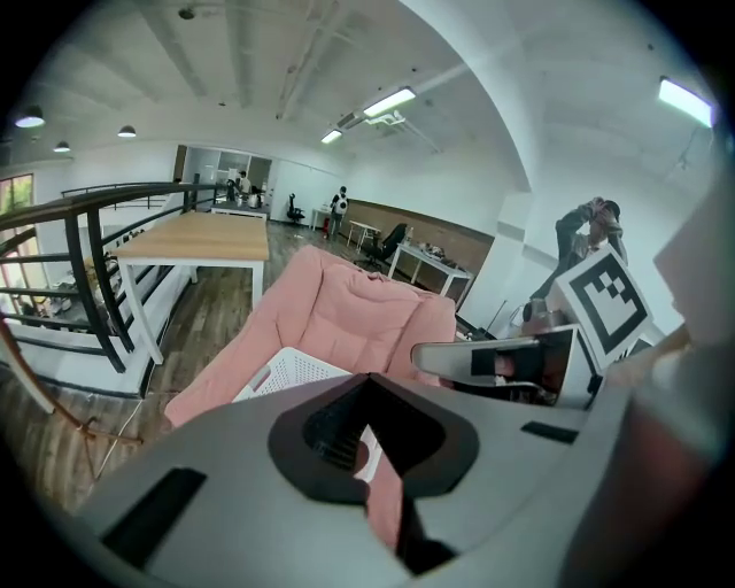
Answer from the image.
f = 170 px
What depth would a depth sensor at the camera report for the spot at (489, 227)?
2.31 metres

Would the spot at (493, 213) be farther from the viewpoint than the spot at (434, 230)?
No

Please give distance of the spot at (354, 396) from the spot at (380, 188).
4.85 metres

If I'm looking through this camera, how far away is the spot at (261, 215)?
2.03 metres

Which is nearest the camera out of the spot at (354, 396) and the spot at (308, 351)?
The spot at (354, 396)

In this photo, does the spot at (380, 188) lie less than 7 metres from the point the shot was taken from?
Yes

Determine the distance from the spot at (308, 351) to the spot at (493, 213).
3.10 metres

